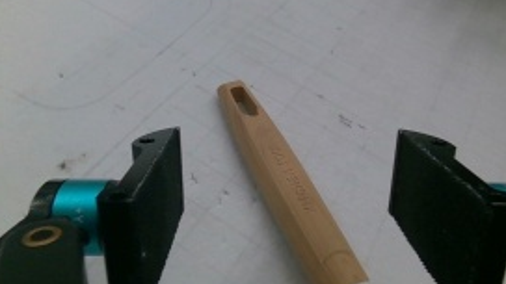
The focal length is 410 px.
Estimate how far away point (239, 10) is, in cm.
27.3
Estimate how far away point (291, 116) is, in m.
0.22
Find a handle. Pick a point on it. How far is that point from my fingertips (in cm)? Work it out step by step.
Where the fingertips would meet: at (283, 165), depth ≈ 11.4 cm
Handle: at (287, 186), depth ≈ 17.5 cm
Ahead = object depth - fingertip depth = 17.5 - 11.4 = 6.1 cm
Right of the fingertips ≈ 0.7 cm
Down from the fingertips ≈ 1.3 cm
Distance = √(ahead² + right² + down²) = √(6.1² + 0.7² + 1.3²) = 6.3 cm
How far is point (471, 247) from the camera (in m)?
0.07
